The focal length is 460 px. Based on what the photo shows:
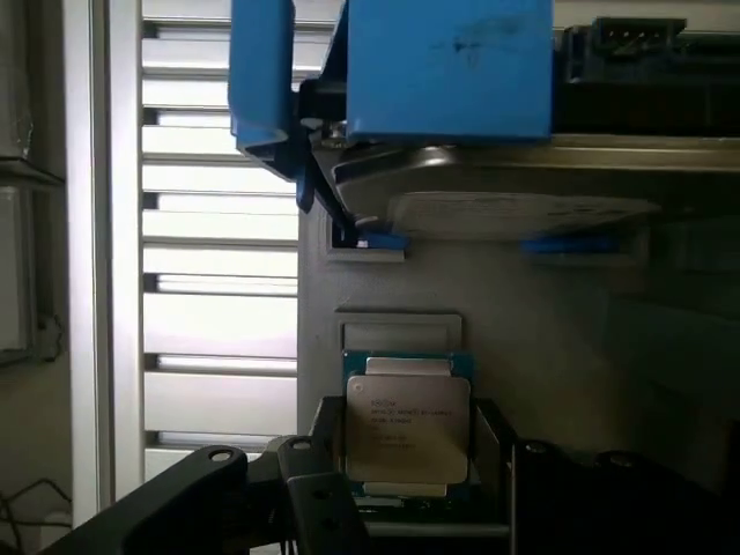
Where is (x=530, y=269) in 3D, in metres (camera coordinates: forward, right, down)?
(0.210, 0.074, -0.006)

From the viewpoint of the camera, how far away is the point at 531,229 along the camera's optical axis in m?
0.153

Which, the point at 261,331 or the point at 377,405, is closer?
the point at 377,405

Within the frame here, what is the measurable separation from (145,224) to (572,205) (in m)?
0.195

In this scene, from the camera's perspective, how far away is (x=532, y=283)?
0.690ft

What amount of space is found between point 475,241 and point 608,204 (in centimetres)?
11.2

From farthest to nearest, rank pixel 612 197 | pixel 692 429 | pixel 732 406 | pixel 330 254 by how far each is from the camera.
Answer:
pixel 692 429 > pixel 330 254 > pixel 732 406 > pixel 612 197

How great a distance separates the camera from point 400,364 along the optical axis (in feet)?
0.491

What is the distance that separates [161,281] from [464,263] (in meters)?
0.146

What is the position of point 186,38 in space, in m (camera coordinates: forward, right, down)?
(0.213, -0.086, -0.116)

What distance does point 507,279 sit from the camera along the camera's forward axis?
21.0 cm

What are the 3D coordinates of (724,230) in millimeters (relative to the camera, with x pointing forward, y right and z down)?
(185, 146, -22)

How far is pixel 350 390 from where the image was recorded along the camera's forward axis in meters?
0.145

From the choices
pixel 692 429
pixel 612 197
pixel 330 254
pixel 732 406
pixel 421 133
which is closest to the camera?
pixel 421 133

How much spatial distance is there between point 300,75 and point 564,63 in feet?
0.573

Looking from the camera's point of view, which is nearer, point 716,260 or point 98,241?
point 716,260

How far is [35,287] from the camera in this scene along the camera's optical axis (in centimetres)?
101.2

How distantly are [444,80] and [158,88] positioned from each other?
20.3cm

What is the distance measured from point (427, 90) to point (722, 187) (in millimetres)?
58

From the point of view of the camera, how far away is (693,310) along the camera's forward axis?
0.510ft

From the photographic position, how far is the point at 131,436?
225mm

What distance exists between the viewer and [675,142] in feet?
0.205

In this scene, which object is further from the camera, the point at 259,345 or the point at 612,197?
the point at 259,345
